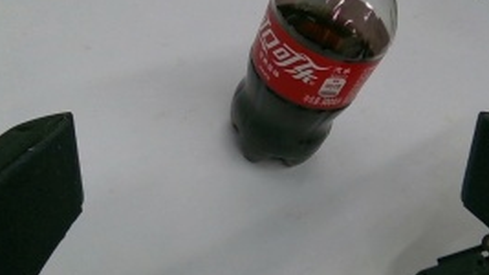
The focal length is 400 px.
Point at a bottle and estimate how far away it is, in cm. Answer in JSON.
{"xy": [326, 28], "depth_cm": 16.9}
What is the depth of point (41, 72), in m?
0.246
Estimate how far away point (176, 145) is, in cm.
24.0
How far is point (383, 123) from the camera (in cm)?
29.9
